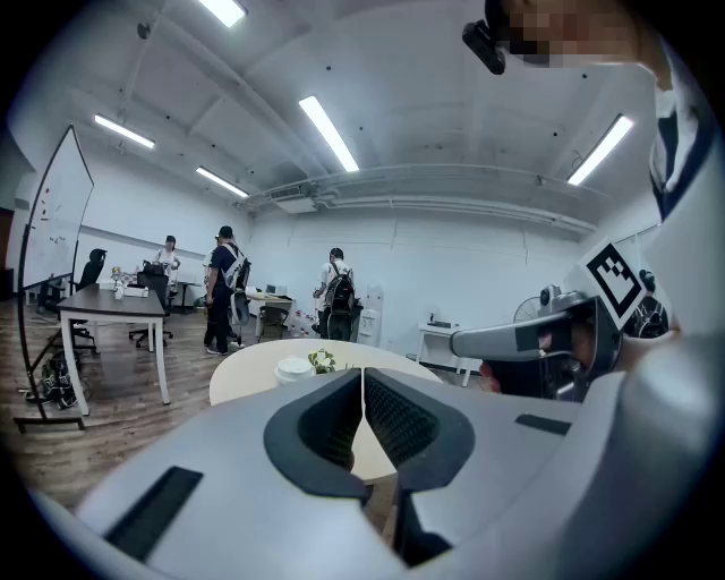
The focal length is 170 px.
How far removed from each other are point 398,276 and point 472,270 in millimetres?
1368

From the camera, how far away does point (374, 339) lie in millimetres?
2879

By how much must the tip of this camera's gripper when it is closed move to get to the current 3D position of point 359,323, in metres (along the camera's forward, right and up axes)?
(2.836, -0.044, -0.598)

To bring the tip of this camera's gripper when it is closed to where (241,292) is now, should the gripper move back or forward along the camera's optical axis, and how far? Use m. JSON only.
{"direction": "forward", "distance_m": 1.862}

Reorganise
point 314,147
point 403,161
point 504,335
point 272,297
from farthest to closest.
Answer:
point 272,297
point 403,161
point 314,147
point 504,335

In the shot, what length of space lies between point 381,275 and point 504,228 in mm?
2589

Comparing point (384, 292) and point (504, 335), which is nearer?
point (504, 335)

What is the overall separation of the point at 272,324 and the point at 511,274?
448.8cm

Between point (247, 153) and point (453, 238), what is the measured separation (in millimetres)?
4251

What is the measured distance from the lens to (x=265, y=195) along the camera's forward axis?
347.3 centimetres

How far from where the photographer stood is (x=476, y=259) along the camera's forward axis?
2.725m

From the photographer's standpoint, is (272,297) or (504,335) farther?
(272,297)

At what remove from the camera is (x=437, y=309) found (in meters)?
2.832

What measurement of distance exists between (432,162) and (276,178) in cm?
328.7

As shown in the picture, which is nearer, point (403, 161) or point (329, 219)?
point (403, 161)

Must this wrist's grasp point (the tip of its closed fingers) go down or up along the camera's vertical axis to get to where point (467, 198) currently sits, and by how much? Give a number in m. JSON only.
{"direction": "up", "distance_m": 1.549}

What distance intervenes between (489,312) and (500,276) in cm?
65.9

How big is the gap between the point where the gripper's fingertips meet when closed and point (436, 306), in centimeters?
304.6

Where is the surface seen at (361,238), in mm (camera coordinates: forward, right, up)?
(3447, 4, 990)

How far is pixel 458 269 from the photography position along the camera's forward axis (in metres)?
2.811

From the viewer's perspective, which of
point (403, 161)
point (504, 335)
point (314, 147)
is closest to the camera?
point (504, 335)

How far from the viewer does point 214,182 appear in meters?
2.819

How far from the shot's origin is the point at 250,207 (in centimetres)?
413.7

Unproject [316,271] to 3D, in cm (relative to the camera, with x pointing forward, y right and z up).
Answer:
(365.6, -98.6, 32.9)

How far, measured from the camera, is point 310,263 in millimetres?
3727

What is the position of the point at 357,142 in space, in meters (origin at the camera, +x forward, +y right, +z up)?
(2.483, -0.076, 2.544)

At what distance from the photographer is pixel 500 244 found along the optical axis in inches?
102.55
